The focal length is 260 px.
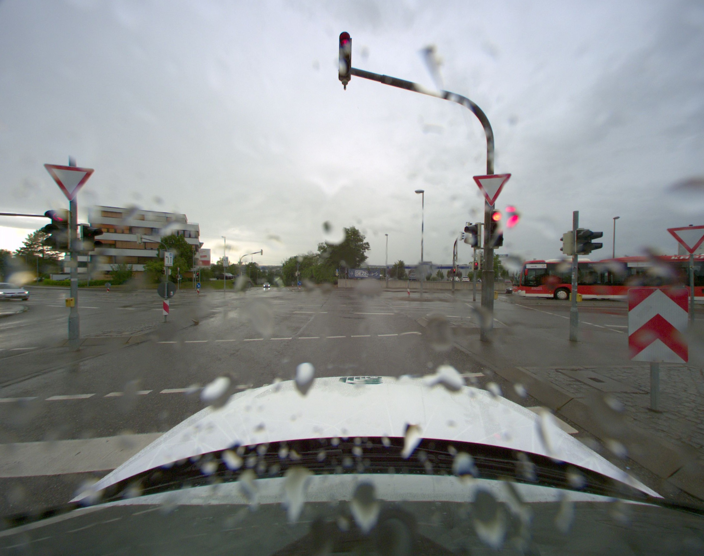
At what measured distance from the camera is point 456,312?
11.7 m

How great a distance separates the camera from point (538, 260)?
64.5 ft

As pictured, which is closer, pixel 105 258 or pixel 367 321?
pixel 367 321

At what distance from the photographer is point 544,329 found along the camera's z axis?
317 inches

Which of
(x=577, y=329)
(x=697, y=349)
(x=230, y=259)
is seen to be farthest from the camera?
(x=230, y=259)

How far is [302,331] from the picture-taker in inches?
303

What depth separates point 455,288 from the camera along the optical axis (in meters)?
33.6

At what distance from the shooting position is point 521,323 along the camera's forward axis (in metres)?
9.17

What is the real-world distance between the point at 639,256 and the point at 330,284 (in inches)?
1817

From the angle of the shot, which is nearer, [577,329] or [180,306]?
[577,329]

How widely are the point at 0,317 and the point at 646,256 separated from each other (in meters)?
35.8

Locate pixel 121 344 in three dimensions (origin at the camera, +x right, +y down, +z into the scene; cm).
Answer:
(-566, 162, 634)

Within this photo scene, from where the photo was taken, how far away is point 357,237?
4796 cm

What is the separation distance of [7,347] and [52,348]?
1.83 metres

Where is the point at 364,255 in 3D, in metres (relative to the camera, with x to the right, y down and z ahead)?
(1.57, -4.22, 53.21)

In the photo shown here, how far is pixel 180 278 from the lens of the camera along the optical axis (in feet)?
168

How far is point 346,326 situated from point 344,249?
152 feet

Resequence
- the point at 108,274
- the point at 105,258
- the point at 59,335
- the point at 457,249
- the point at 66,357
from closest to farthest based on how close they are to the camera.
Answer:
the point at 66,357, the point at 59,335, the point at 457,249, the point at 108,274, the point at 105,258

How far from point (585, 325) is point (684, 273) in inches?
924

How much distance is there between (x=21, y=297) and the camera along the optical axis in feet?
70.6

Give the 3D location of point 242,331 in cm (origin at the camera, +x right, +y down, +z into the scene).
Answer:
(-344, 164, 794)

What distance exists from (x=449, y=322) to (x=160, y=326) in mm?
9358

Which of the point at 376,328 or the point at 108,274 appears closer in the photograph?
the point at 376,328
